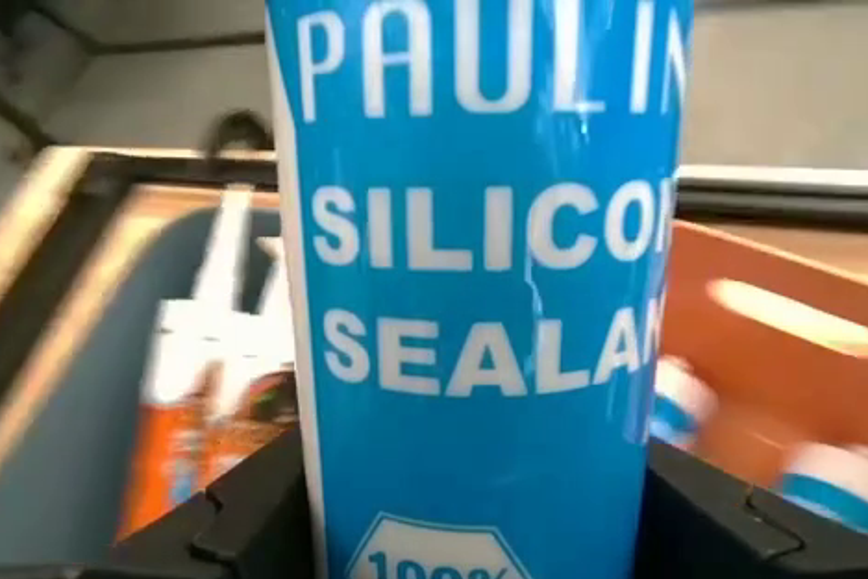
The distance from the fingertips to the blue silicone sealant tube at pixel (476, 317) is 2 inches.
